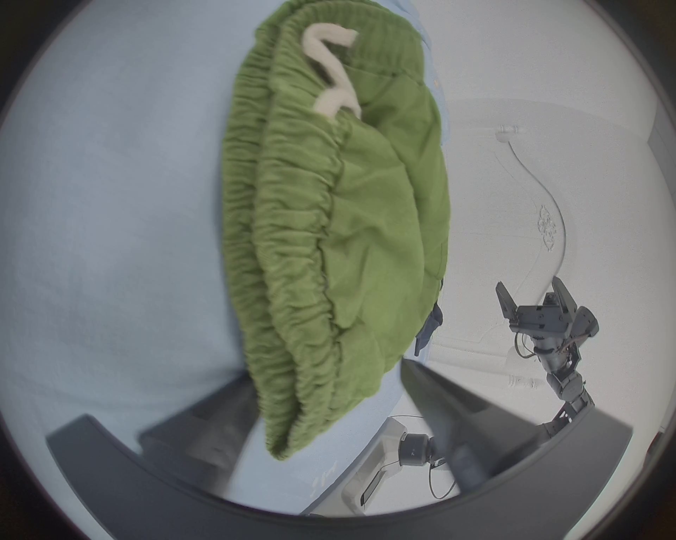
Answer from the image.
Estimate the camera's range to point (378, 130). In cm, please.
It's 7.6 cm away.

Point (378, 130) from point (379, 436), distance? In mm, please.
Looks like 505 mm.

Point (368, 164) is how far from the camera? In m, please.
Close to 0.072 m.

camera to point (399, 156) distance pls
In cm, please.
Maybe 8.7 cm.

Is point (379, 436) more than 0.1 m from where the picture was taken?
yes

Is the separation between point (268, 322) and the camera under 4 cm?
no

